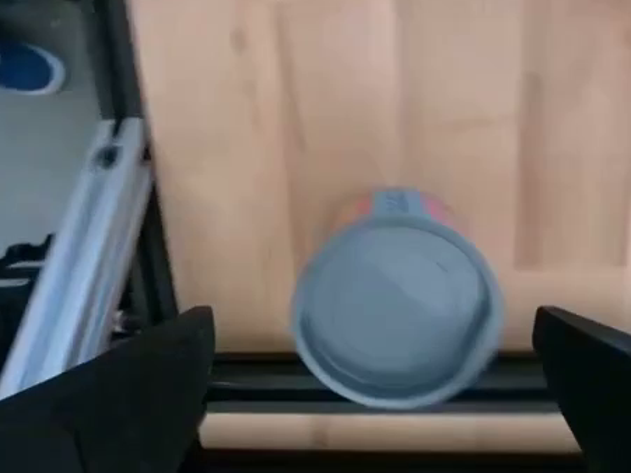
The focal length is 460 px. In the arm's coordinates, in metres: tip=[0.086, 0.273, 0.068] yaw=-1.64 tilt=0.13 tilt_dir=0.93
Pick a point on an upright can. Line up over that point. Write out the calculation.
Upright can: pixel (398, 315)
Going straight down, the gripper lands at: (382, 263)
Offset right in the image ≈ 0.006 m
Offset up in the image ≈ -0.017 m
Image right, in the arm's axes = (cos(yaw), sin(yaw)) = (cos(-1.64), sin(-1.64)) = (-0.069, -0.998)
Image up, in the arm's axes = (-sin(yaw), cos(yaw)) = (0.998, -0.069)
Move = offset right × image right + offset up × image up = 0.006 × (-0.069, -0.998) + (-0.017) × (0.998, -0.069) = (-0.017, -0.005) m
Goal = tip + move = (0.086, 0.273) + (-0.017, -0.005) = (0.069, 0.268) m
Length of the move = √((-0.017)² + (-0.005)²) = 0.018 m
Already lined up (within 0.02 m)? 0.018 < 0.02, so yes
